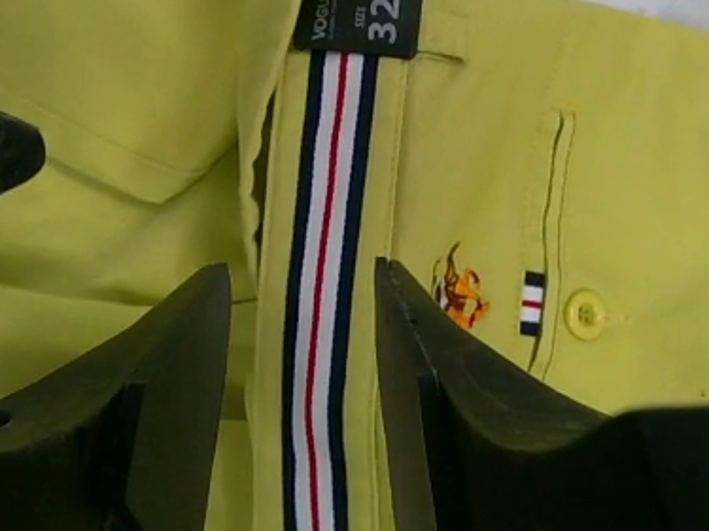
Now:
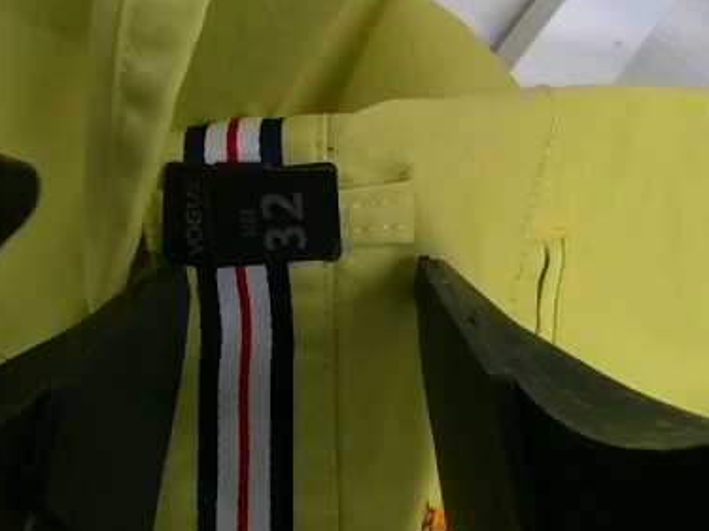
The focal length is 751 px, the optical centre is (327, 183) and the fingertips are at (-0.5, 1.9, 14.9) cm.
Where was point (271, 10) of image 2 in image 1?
out of view
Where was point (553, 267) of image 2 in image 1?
[565, 131]
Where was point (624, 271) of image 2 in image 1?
[618, 149]
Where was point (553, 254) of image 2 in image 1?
[566, 121]
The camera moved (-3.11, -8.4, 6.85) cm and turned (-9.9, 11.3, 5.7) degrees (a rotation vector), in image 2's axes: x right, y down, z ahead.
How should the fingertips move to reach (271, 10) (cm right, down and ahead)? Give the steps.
In image 1: out of view, so can't triangulate
Estimated depth ≈ 13.3 cm
Right of the camera = (x - centre x) · depth / focal length = (271 - 327) · 13.3 / 751 = -1.0 cm
Down from the camera = (y - centre y) · depth / focal length = (10 - 183) · 13.3 / 751 = -3.1 cm
Offset = (right, down, depth) - fingertips = (-1.0, -3.1, 13.3) - (-0.5, 1.9, 14.9) = (-0.5, -5.0, -1.6) cm
Between the fingers? no
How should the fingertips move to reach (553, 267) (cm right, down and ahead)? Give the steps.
In image 1: (565, 131)
Lens distortion: small
Corrected for the turn = (565, 131) rotated by (9.9, -11.3, -5.7) degrees = (401, -14)
Parallax in y = -14 - 267 = -281 px
Pixels from centre = -14 - 183 = -197 px
Depth = (focal length · move down - pixels from centre · move ahead) / parallax = (751 · (-8.4) - (-197) · 6.85) / (-281) = (-6308.4 - (-1349.45)) / (-281) = -4958.95 / (-281) = 17.6 cm
Right of the camera = (x - centre x) · depth / focal length = (553 - 327) · 17.6 / 751 = 5.3 cm
Down from the camera = (y - centre y) · depth / focal length = (267 - 183) · 17.6 / 751 = 2.0 cm
Offset = (right, down, depth) - fingertips = (5.3, 2.0, 17.6) - (-0.5, 1.9, 14.9) = (5.8, 0.1, 2.7) cm
Between the fingers? no
